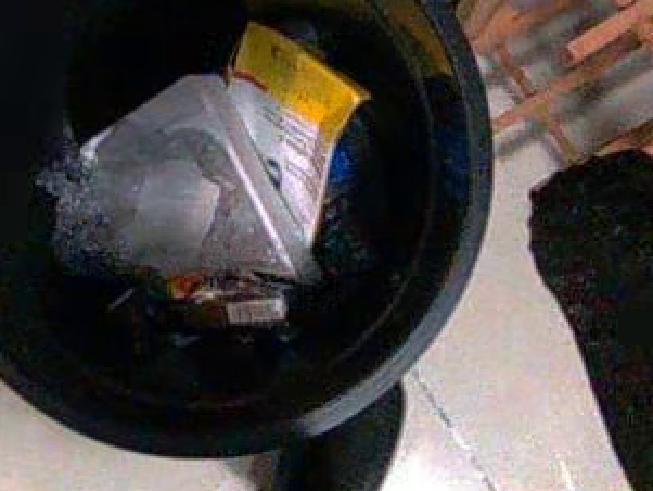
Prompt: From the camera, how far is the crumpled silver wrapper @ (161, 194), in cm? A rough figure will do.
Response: Close to 50 cm.

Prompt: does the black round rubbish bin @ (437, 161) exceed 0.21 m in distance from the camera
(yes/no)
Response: yes

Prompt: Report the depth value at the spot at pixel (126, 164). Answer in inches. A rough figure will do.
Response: That's 20 in.

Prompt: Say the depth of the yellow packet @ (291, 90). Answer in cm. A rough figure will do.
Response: 49 cm, roughly.

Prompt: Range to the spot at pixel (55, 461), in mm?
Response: 628 mm, roughly.

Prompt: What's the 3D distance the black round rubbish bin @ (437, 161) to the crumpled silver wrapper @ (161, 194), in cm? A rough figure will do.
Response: approx 16 cm

